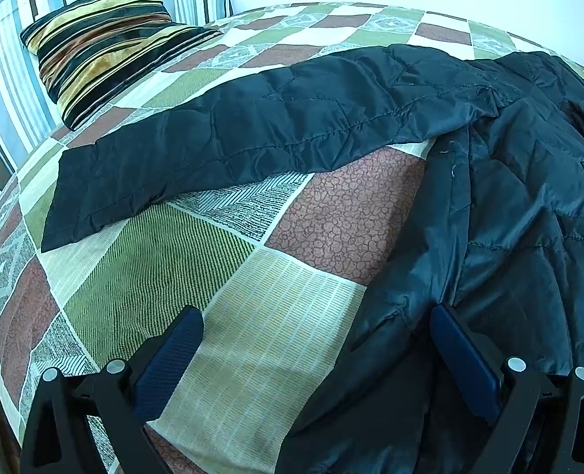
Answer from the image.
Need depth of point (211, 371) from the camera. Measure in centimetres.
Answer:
approx. 10.3 cm
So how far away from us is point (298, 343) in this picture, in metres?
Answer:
approx. 0.106 m
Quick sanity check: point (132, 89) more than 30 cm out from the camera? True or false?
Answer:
true
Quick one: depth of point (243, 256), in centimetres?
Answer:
approx. 13.8 cm
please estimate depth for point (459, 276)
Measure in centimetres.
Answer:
approx. 10.0 cm
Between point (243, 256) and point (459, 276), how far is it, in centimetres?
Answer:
approx. 10.3 cm
